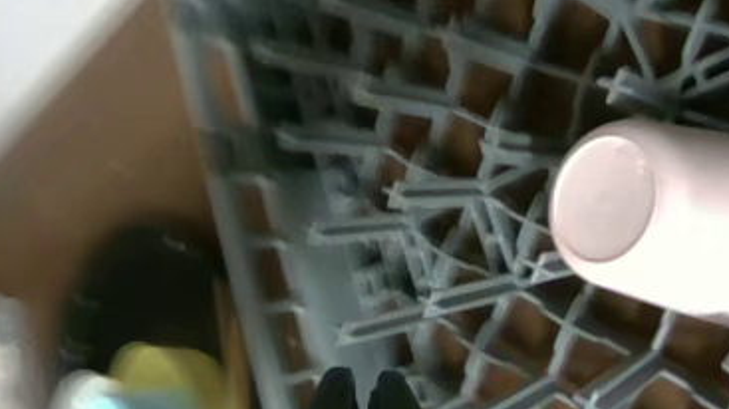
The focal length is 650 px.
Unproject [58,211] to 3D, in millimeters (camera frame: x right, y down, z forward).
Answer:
(-337, 7, 703)

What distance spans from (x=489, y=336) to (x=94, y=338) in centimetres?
45.1

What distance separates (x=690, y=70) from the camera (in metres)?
0.289

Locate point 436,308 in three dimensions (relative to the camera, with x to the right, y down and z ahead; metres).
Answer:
(0.040, 0.059, 0.373)

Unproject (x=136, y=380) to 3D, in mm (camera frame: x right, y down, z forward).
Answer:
(-174, 133, 495)

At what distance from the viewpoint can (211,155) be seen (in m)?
0.367

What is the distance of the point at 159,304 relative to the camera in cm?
57.6

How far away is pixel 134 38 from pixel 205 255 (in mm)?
234

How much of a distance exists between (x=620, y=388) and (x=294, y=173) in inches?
8.47

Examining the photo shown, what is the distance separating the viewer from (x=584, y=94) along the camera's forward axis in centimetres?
31.9

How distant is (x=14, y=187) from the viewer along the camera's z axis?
77.3 cm

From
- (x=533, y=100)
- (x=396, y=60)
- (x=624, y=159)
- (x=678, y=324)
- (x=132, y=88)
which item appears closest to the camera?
(x=624, y=159)

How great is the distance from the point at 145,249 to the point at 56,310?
196mm

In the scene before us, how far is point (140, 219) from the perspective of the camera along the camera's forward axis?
0.594m

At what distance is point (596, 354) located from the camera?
0.328 meters

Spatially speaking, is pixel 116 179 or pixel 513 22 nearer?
pixel 513 22

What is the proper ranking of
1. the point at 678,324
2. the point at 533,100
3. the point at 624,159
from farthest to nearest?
the point at 533,100 > the point at 678,324 > the point at 624,159

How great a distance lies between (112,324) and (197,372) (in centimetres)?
18.0

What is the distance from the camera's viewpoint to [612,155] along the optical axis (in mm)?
222

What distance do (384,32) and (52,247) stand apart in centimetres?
50.1

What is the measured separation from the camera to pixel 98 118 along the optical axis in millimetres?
651

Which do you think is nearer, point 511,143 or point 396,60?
point 511,143

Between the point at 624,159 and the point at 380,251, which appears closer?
the point at 624,159
